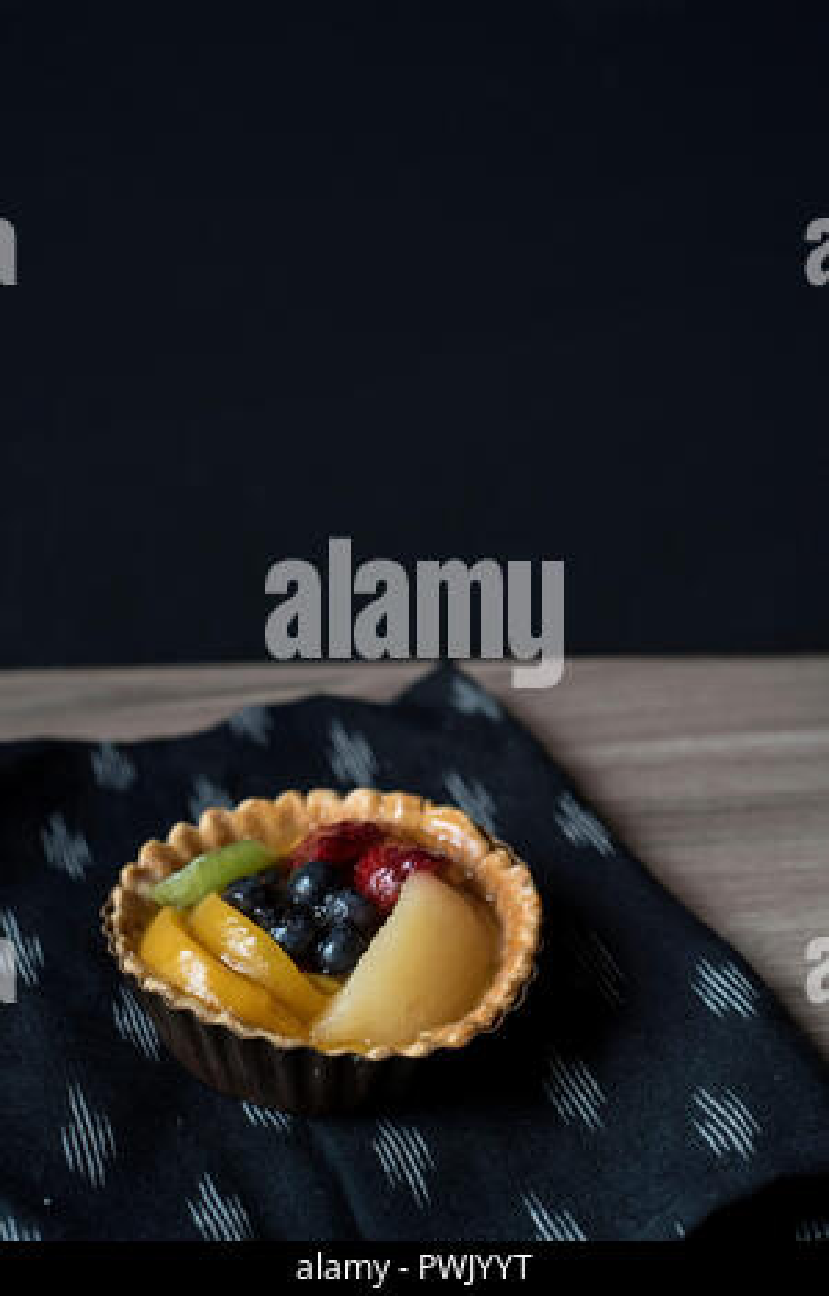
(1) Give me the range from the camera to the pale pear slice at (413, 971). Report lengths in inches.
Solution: 22.4
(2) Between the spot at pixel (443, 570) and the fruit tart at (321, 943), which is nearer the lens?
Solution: fruit tart at (321, 943)
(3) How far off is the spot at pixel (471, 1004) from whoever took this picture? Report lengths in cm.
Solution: 57.8
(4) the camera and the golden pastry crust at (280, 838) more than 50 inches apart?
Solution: No.
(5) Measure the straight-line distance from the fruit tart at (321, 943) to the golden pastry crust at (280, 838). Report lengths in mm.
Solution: 66
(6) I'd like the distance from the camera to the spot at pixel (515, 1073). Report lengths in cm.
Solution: 57.5
